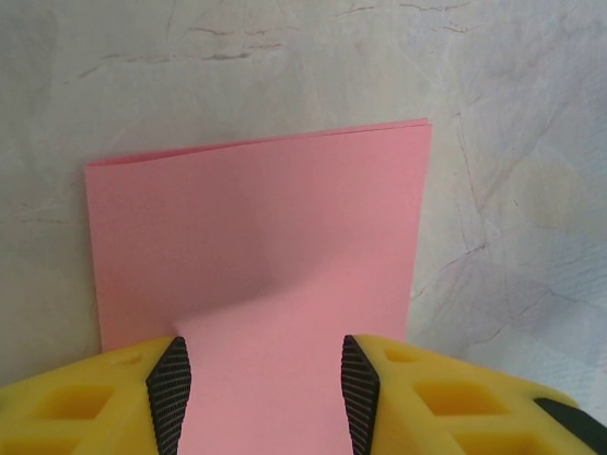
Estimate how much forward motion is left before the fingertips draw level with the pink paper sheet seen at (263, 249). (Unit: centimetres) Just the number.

1.5

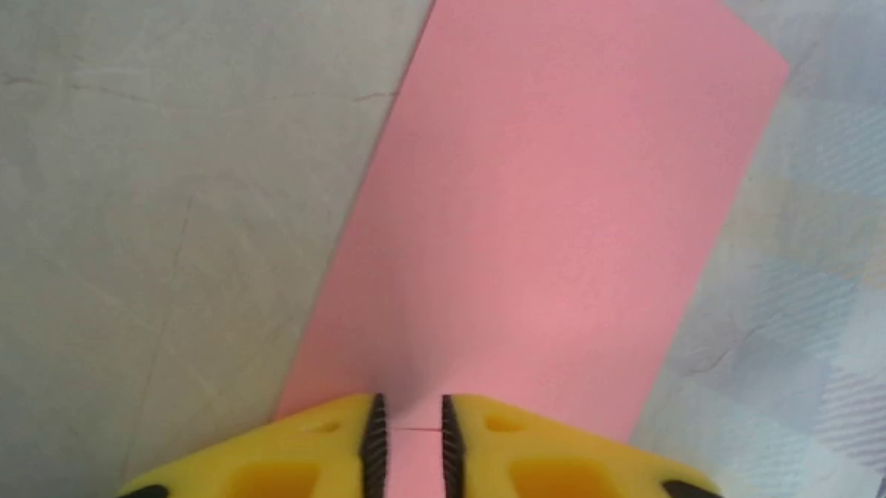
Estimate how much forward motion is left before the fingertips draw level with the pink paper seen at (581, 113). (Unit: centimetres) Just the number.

3.6

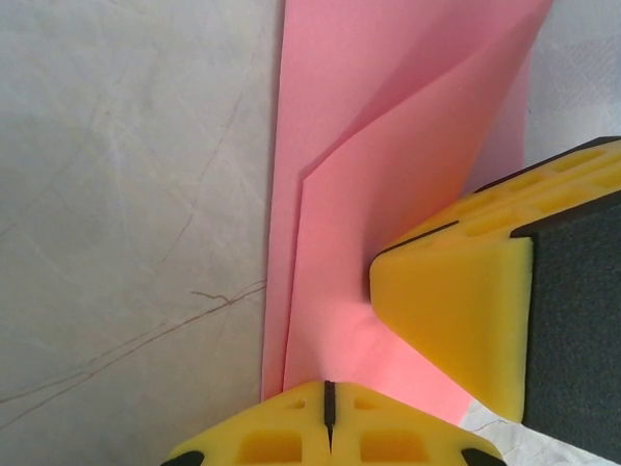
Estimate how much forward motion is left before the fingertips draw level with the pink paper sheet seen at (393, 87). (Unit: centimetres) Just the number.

3.6

